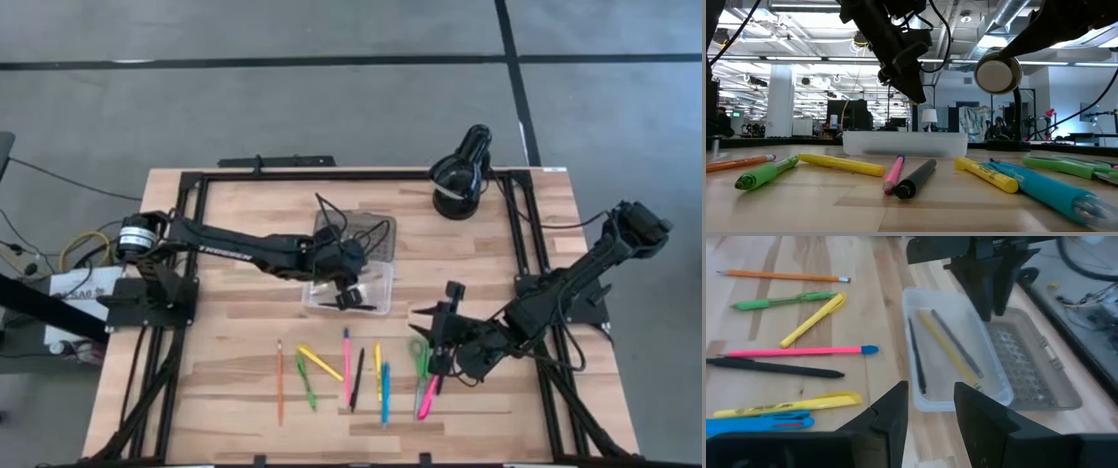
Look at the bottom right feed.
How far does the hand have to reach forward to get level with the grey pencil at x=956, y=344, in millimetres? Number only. 236
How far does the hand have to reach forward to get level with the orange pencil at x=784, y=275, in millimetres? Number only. 268
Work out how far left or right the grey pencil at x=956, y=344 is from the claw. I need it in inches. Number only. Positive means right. +2.4
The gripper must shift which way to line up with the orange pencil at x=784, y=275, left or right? left
